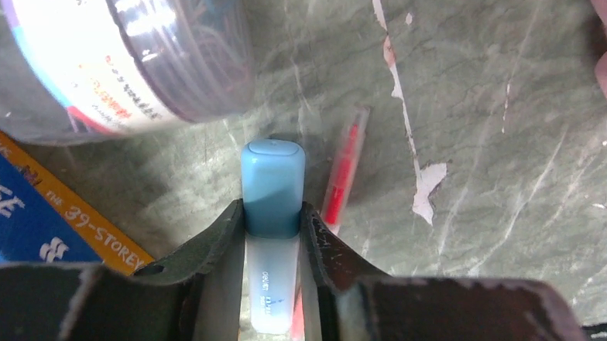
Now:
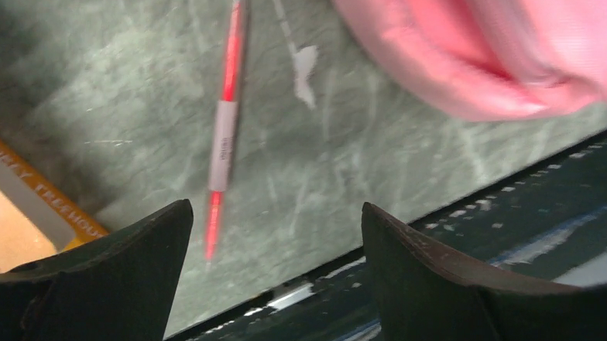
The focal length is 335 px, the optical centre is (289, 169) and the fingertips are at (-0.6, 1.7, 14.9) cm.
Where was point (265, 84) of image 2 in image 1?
[376, 199]
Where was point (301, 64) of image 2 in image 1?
[424, 181]
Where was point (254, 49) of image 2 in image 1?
[368, 166]
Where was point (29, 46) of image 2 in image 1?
[140, 158]
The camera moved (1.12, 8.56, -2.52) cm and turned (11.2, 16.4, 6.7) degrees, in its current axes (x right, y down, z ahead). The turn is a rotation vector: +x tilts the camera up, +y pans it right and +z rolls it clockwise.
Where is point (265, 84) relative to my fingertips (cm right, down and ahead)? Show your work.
Match in image 1: (376, 199)
Lens distortion: small
With the camera's turn undone = (376, 199) rotated by (-11.2, -16.4, -6.7) degrees = (286, 260)
Shift in y = 260 − 84 = 176 px
Pixels from centre = 260 − 169 = 91 px
Depth = (focal length × move down − pixels from centre × move ahead) ÷ shift = (335 × 8.56 − 91 × (-2.52)) ÷ 176 = (2867.6 − (-229.32)) ÷ 176 = 3096.92 ÷ 176 = 17.6 cm
Right of the camera = (x − centre x) × depth ÷ focal length = (265 − 289) × 17.6 ÷ 335 = -1.3 cm
Down from the camera = (y − centre y) × depth ÷ focal length = (84 − 169) × 17.6 ÷ 335 = -4.5 cm
Offset = (right, down, depth) − fingertips = (-1.3, -4.5, 17.6) − (-0.6, 1.7, 14.9) = (-0.7, -6.2, 2.7) cm
Between the fingers? no
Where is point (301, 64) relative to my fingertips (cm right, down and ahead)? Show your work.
Match in image 1: (424, 181)
Lens distortion: small
With the camera's turn undone = (424, 181) rotated by (-11.2, -16.4, -6.7) degrees = (327, 235)
Shift in y = 235 − 64 = 171 px
Pixels from centre = 235 − 169 = 66 px
Depth = (focal length × move down − pixels from centre × move ahead) ÷ shift = (335 × 8.56 − 66 × (-2.52)) ÷ 171 = (2867.6 − (-166.32)) ÷ 171 = 3033.92 ÷ 171 = 17.7 cm
Right of the camera = (x − centre x) × depth ÷ focal length = (301 − 289) × 17.7 ÷ 335 = 0.6 cm
Down from the camera = (y − centre y) × depth ÷ focal length = (64 − 169) × 17.7 ÷ 335 = -5.5 cm
Offset = (right, down, depth) − fingertips = (0.6, -5.5, 17.7) − (-0.6, 1.7, 14.9) = (1.2, -7.2, 2.8) cm
Between the fingers? no
